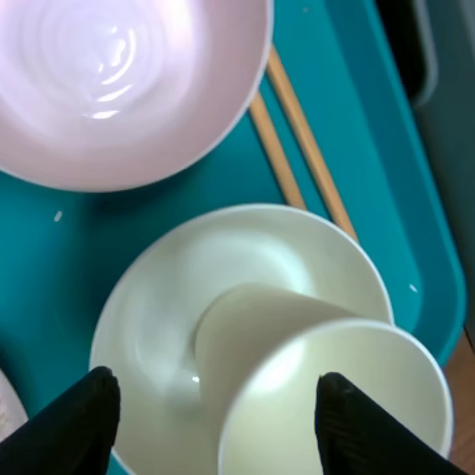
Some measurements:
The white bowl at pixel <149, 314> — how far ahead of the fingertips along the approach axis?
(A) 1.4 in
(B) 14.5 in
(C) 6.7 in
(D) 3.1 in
(D)
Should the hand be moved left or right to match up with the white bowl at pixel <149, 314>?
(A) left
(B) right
(A)
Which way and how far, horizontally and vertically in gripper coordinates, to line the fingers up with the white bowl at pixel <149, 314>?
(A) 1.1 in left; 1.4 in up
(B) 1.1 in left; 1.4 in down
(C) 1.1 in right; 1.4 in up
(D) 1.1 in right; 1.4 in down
(B)
